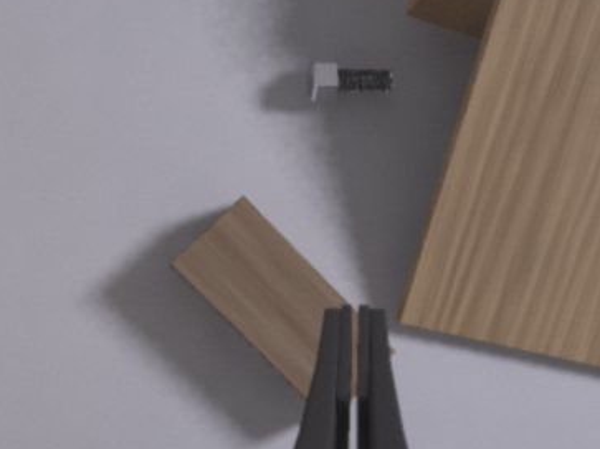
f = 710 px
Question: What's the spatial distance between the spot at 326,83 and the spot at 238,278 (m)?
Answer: 0.068 meters.

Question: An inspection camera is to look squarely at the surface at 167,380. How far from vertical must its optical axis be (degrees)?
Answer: 0°.

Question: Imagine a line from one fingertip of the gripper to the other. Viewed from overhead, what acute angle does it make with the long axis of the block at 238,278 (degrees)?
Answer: 44°.

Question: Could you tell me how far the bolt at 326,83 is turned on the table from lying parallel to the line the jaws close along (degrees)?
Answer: 5°.

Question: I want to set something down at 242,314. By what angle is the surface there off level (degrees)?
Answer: 0°.

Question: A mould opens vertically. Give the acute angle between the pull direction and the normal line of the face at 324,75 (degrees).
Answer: 2°.

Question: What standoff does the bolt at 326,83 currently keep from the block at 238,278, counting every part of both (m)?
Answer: 0.041 meters.

